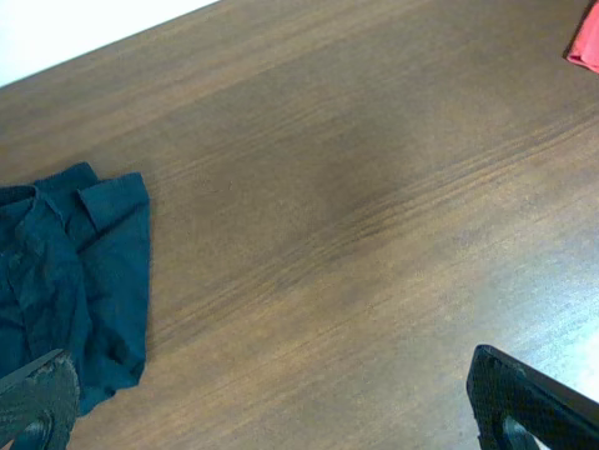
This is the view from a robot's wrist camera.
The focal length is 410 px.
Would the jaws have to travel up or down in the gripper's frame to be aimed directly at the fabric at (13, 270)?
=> down
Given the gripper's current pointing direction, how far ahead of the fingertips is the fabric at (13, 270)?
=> roughly 0.279 metres
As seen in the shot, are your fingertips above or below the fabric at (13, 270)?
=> below
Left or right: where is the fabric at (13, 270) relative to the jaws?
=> left
